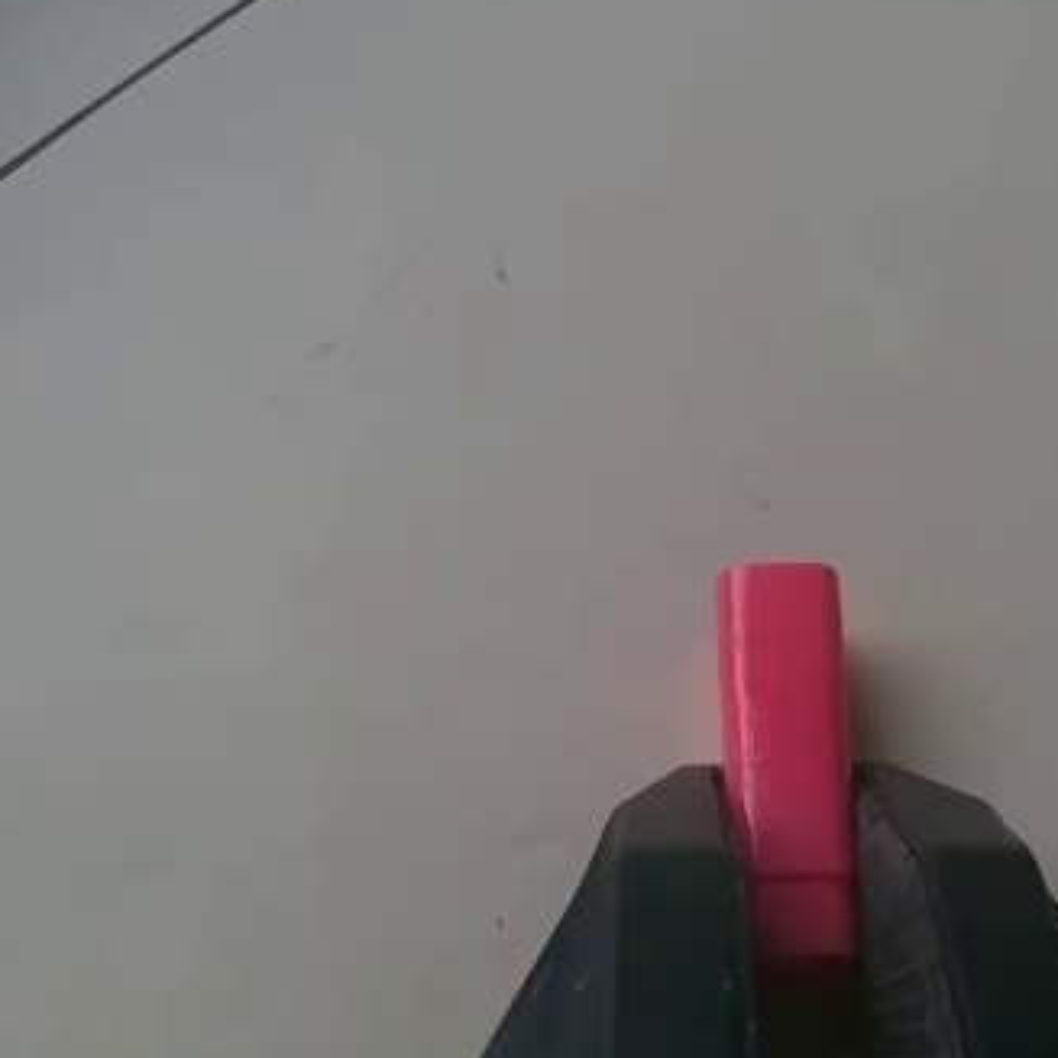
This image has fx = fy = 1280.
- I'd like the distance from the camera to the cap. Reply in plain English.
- Somewhere near 95 mm.
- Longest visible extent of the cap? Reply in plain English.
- Maybe 31 mm.
